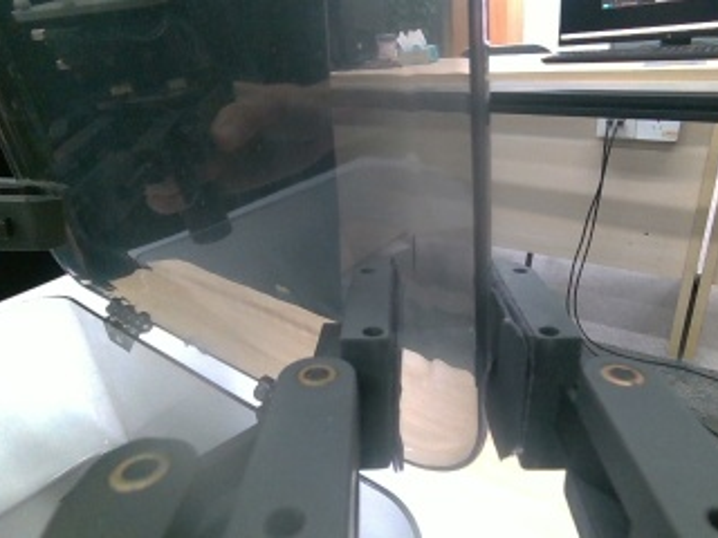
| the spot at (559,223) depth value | 126.4 cm |
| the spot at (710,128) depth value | 97.0 cm |
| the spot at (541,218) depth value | 129.1 cm |
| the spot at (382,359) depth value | 7.4 cm |
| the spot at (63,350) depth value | 25.4 cm |
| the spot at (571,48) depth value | 139.4 cm |
